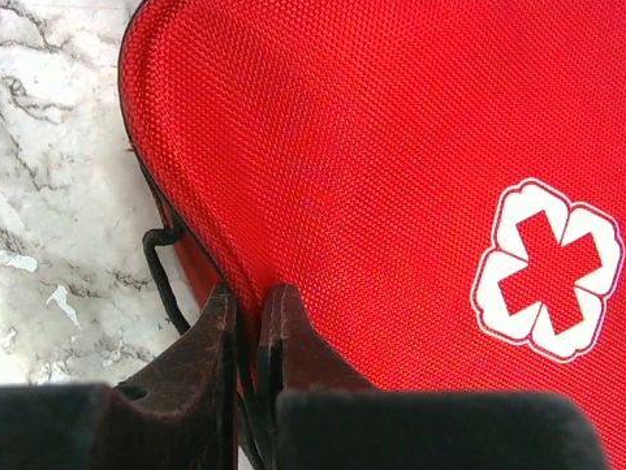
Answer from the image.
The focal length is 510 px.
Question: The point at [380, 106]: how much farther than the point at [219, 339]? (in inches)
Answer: Around 2 inches deeper.

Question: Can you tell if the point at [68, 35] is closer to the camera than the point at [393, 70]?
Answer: No

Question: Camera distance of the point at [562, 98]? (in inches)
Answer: It's 7 inches away.

